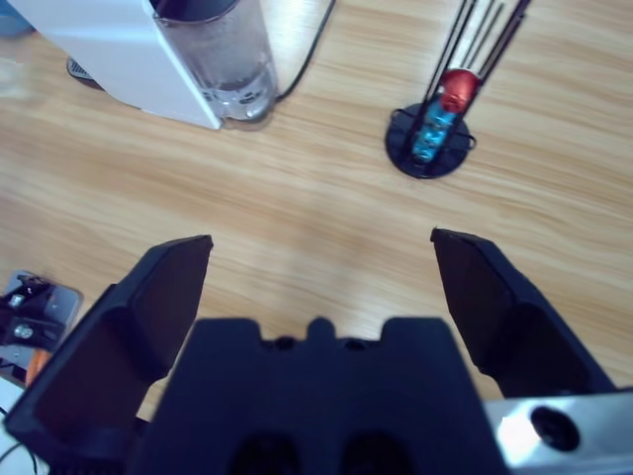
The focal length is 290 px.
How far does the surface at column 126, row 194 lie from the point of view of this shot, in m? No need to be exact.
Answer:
0.40 meters
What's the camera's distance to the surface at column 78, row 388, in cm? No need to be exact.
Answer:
6 centimeters
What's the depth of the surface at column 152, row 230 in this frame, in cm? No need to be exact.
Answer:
39 centimeters
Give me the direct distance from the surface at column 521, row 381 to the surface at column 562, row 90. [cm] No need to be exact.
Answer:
50 centimeters
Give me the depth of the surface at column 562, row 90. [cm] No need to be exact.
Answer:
40 centimeters
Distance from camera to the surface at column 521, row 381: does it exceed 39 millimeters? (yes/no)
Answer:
yes
